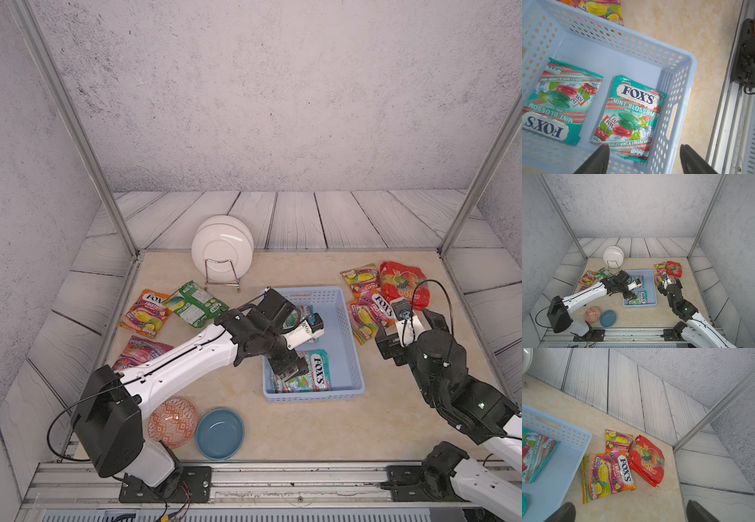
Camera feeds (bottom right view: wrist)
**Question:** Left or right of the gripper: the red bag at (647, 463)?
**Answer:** Right, no doubt.

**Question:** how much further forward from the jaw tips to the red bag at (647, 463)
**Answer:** 10.7 in ahead.

